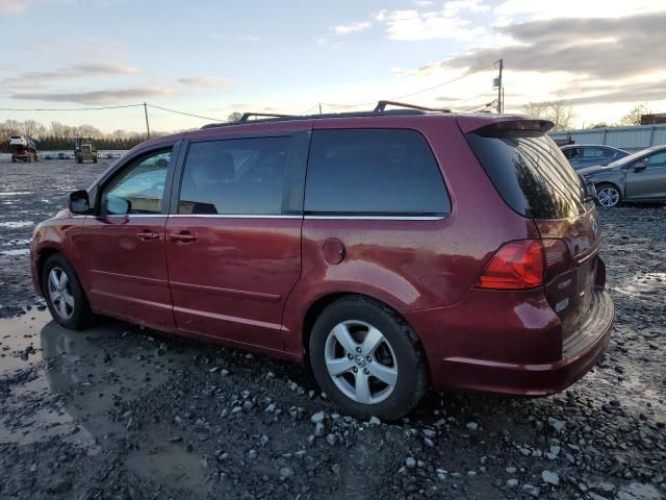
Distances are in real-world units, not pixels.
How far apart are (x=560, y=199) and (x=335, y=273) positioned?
1342mm

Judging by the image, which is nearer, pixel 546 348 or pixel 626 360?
pixel 546 348

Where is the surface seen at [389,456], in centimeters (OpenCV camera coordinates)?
(30, 111, 279)

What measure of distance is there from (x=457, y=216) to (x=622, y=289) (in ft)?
13.2

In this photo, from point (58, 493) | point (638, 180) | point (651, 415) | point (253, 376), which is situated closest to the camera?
point (58, 493)

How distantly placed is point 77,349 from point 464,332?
3.40 meters

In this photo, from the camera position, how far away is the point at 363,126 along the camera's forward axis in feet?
10.2

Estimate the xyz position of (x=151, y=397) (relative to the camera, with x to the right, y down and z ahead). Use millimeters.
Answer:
(-1238, 1004, 3543)

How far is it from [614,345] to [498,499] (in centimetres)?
232

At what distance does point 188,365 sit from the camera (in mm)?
4062

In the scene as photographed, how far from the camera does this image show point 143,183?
4.30m

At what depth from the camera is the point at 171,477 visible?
8.79 ft

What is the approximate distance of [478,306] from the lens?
8.70ft

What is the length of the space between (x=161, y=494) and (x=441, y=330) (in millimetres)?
1625

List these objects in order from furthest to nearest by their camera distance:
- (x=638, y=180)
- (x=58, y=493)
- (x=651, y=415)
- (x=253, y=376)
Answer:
(x=638, y=180) > (x=253, y=376) > (x=651, y=415) > (x=58, y=493)

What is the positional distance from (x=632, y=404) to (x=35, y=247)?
17.0 feet

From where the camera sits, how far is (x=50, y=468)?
2.77 m

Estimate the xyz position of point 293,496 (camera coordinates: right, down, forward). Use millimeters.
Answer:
(-188, 1188, 2508)

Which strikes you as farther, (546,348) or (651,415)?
(651,415)

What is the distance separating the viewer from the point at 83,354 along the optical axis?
4.35 m

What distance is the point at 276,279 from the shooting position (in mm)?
3303

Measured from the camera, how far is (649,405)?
10.6 ft

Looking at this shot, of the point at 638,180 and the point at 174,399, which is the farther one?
the point at 638,180
